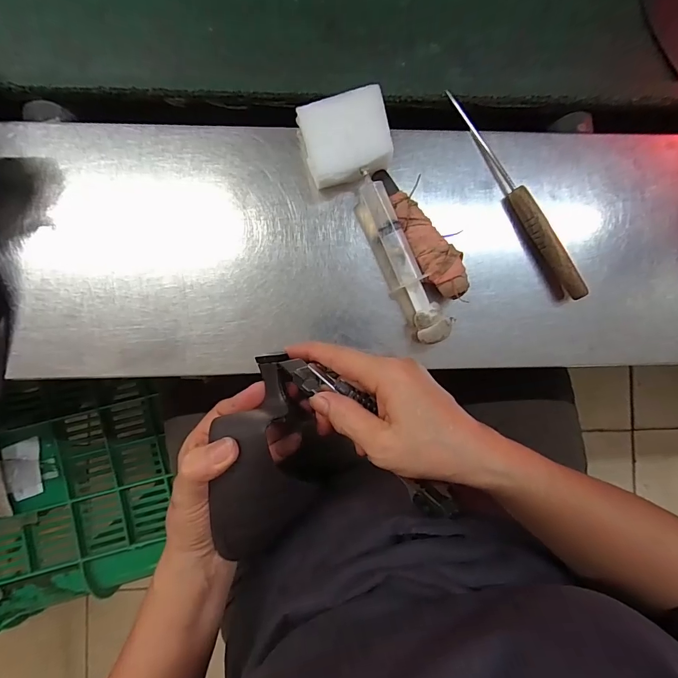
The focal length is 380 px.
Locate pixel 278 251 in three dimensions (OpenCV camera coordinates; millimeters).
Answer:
(-48, -69, 301)

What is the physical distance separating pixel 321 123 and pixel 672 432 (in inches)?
60.76

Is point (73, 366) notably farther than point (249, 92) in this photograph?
No

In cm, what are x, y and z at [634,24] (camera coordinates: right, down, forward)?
(26.9, -28.5, 33.9)

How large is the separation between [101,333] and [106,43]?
0.244 metres

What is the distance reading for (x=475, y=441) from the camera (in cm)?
23.2

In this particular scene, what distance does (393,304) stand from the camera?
11.90 inches

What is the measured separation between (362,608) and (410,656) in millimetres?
59

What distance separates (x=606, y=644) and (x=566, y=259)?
246mm

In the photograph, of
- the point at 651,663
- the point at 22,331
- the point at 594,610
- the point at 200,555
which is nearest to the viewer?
the point at 651,663

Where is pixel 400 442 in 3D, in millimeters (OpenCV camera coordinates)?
(38, 64, 232)

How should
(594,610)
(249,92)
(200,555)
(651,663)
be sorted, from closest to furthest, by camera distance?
1. (651,663)
2. (594,610)
3. (200,555)
4. (249,92)

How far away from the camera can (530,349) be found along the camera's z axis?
313 millimetres

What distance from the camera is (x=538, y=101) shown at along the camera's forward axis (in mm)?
334

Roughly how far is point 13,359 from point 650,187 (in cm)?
54.1

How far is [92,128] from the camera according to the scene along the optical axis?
0.982ft

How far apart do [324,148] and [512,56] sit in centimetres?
21.7

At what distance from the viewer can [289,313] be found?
0.302 m

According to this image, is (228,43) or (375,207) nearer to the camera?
(375,207)

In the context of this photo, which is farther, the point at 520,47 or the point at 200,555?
the point at 520,47

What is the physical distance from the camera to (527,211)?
0.298 m

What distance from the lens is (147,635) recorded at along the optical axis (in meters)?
0.261

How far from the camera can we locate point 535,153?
1.037ft
